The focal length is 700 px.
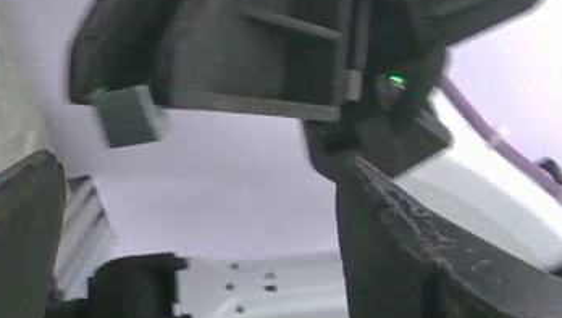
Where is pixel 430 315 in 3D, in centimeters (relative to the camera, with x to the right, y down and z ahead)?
(1.8, 1.8, 8.7)

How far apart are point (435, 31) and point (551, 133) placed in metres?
0.513

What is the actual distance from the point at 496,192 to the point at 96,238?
0.507 meters

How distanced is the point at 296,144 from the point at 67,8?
296 millimetres

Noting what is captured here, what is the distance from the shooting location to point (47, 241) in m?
0.137

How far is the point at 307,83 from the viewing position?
191 millimetres

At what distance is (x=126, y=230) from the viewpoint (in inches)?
32.85

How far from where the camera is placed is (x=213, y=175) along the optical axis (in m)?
0.803

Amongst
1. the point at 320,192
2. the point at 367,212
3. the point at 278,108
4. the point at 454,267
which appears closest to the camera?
the point at 454,267

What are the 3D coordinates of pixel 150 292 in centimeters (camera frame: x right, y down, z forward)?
(-9.4, 9.6, 50.9)

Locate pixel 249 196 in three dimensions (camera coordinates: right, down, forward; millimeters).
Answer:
(-38, 41, 809)

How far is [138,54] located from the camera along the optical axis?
15.2cm

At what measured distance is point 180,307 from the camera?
0.505 metres

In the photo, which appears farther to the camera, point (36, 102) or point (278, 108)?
point (36, 102)

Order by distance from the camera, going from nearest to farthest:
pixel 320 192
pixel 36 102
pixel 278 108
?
1. pixel 278 108
2. pixel 36 102
3. pixel 320 192

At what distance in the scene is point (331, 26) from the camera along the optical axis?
7.64 inches

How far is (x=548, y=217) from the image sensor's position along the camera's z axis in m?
0.446

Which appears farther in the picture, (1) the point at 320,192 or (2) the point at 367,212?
(1) the point at 320,192

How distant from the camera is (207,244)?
834mm

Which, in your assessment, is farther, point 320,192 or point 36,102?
point 320,192

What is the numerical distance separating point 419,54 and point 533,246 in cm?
19.8

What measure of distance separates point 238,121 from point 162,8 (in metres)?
0.616
